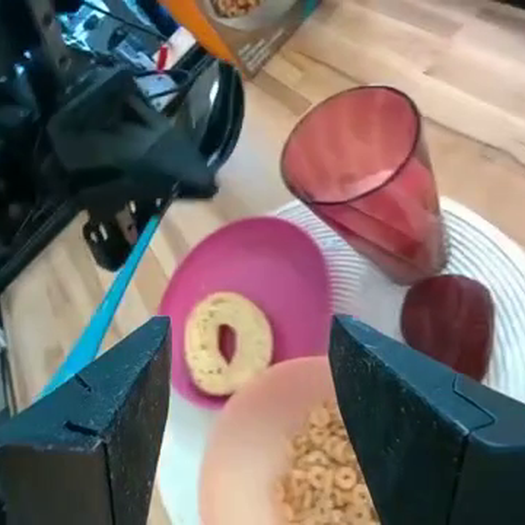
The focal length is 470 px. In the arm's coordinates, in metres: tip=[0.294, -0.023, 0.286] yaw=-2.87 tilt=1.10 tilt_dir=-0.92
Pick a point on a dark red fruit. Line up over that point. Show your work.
Dark red fruit: pixel (446, 324)
Spot straight below the gripper: (506, 503)
Error right in the image ≈ 0.006 m, ignoring height (the point only appears left of the landing spot because of the viewpoint)
Error up in the image ≈ 0.101 m
Image right, in the arm's axes = (cos(yaw), sin(yaw)) = (cos(-2.87), sin(-2.87)) = (-0.963, -0.268)
Image up, in the arm's axes = (-sin(yaw), cos(yaw)) = (0.268, -0.963)
Move = error right × image right + error up × image up = 0.006 × (-0.963, -0.268) + 0.101 × (0.268, -0.963) = (0.021, -0.099) m
New position = tip + move = (0.294, -0.023) + (0.021, -0.099) = (0.315, -0.122) m
Distance to move = √(0.021² + (-0.099)²) = 0.101 m
Lined up before moving (within 0.02 m)? 0.101 ≥ 0.02, so no
